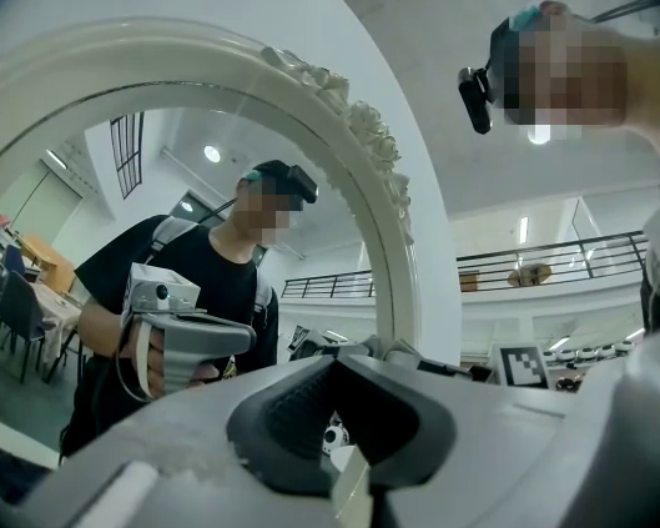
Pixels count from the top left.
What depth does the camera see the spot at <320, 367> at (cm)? 9.4 centimetres
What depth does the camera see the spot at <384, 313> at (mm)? 292 millimetres
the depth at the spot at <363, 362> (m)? 0.097 metres
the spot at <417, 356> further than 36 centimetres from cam No
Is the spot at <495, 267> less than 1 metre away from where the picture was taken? No
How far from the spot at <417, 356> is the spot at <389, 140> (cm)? 28.3 centimetres
